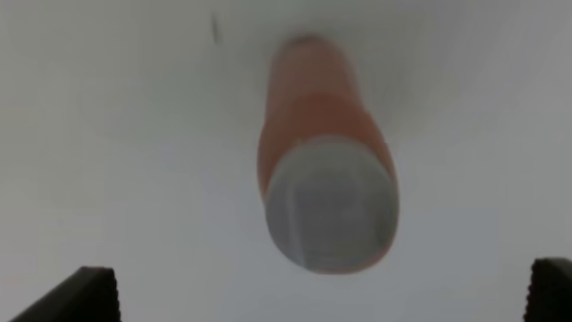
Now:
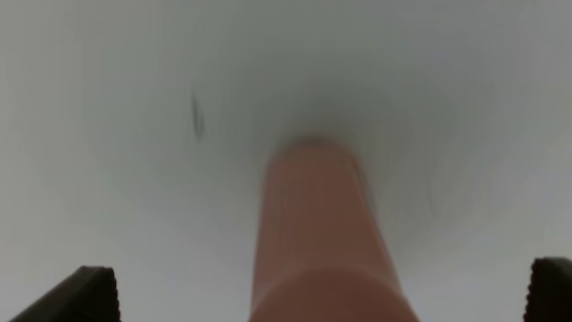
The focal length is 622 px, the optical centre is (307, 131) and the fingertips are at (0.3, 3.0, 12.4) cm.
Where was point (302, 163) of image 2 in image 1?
[300, 51]
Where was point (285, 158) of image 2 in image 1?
[287, 53]
